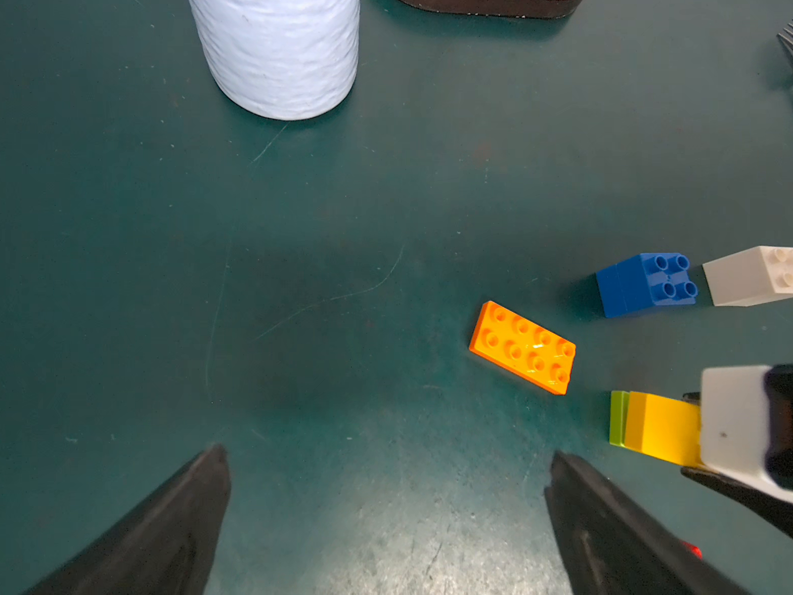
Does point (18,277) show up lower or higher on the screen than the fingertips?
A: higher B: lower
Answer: A: higher
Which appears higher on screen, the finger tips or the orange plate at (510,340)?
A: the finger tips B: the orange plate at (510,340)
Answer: B: the orange plate at (510,340)
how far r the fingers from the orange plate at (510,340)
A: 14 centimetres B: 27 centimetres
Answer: A: 14 centimetres
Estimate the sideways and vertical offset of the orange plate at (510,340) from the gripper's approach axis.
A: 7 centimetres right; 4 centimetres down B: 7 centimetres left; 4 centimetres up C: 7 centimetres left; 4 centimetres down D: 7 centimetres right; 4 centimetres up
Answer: A: 7 centimetres right; 4 centimetres down
